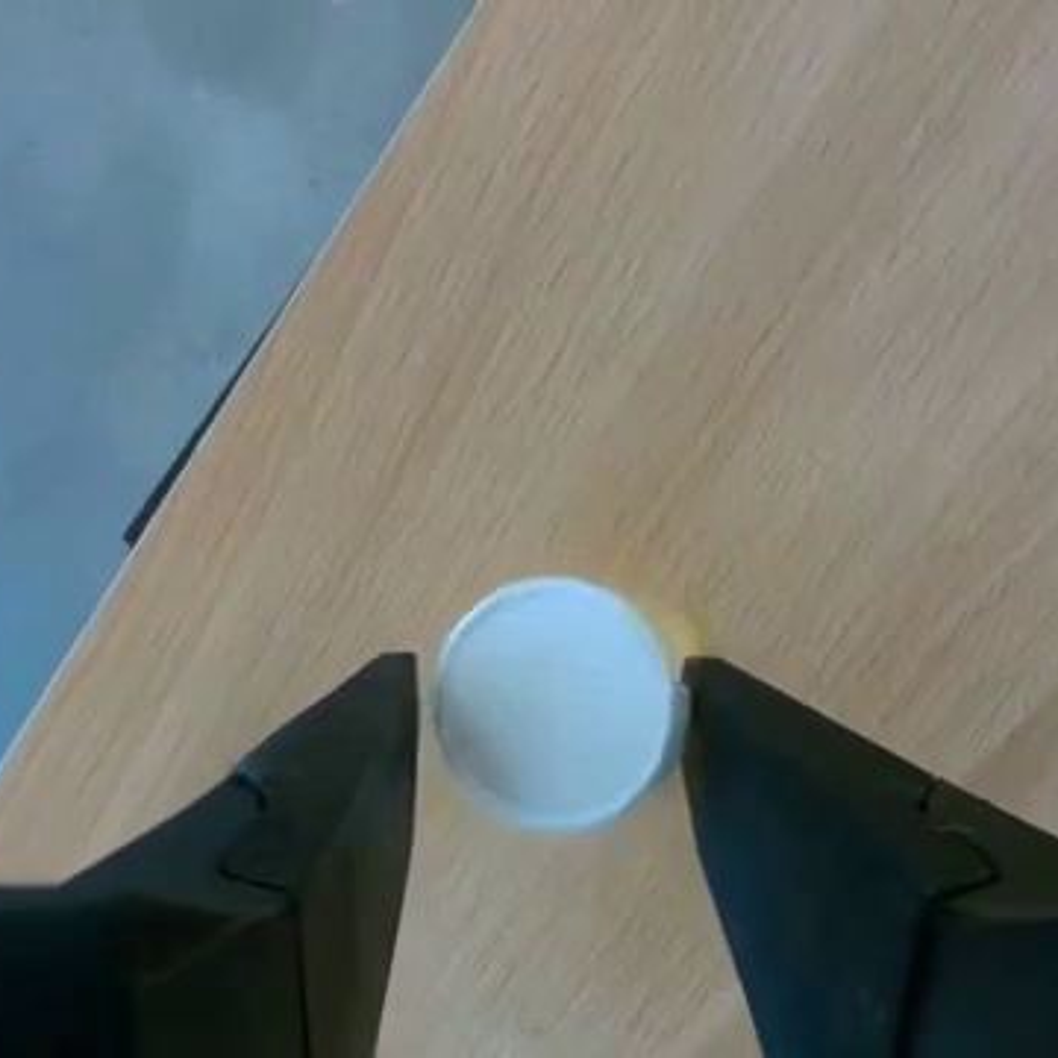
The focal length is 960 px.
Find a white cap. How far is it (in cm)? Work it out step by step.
Pixel: (474, 771)
Endpoints: (468, 613), (646, 792)
Size in the image = sqrt((646 - 468)**2 + (792 - 613)**2) = 252 px
Real size ~ 2.5 cm
Depth = focal length * real size / size in the image = 960 * 2.5 / 252 = 9.5 cm
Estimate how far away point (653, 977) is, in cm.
15.7
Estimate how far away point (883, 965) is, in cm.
6.4
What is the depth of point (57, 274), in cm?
120.1
